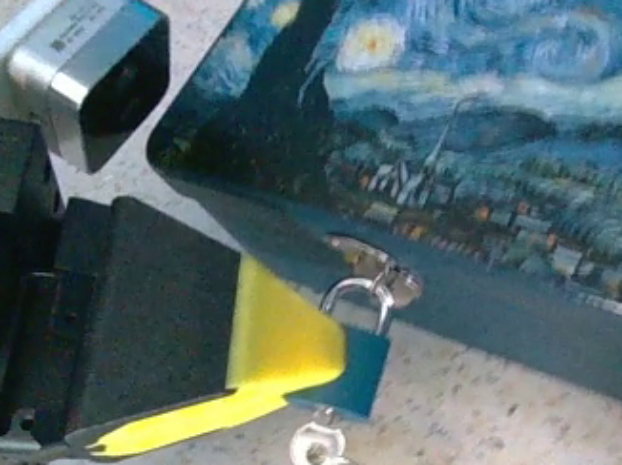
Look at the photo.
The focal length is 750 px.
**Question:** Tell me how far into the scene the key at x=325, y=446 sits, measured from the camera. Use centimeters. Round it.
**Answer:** 23 cm

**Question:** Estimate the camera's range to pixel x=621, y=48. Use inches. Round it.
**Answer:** 8 in

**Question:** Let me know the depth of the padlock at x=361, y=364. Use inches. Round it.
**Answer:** 8 in

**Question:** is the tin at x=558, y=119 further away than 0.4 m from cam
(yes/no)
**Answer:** no

